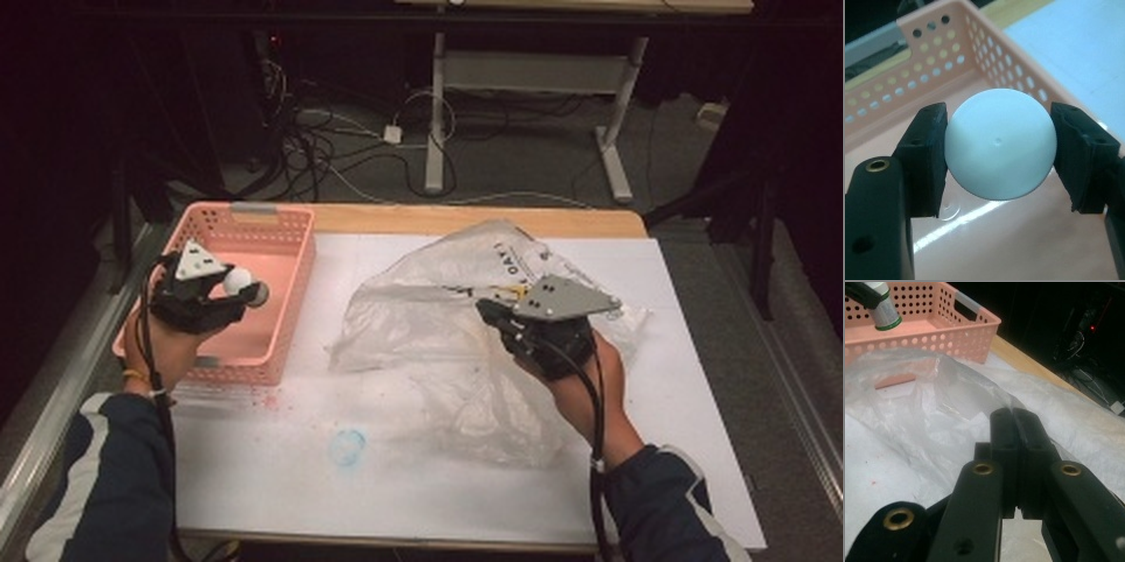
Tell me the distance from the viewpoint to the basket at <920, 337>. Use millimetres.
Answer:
352
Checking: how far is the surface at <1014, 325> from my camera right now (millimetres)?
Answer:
1449
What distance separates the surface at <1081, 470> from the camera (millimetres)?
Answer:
71
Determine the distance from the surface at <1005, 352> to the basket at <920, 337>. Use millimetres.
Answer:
240
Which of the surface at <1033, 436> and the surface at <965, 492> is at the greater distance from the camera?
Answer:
surface at <1033, 436>
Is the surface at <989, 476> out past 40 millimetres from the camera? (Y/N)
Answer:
Y
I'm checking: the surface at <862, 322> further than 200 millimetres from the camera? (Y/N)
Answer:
Y
